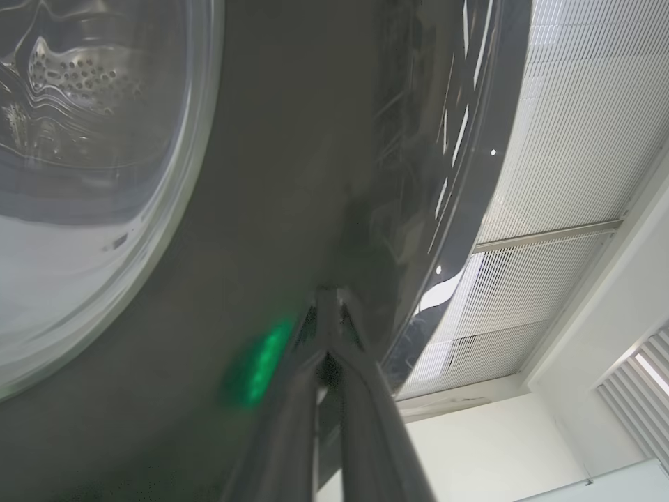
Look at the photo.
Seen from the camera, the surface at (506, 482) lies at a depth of 199 centimetres.
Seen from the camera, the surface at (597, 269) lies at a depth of 190 centimetres.
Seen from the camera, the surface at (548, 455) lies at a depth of 208 centimetres.
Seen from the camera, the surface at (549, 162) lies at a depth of 146 centimetres.
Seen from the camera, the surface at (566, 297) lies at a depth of 207 centimetres.
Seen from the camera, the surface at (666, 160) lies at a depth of 152 centimetres.
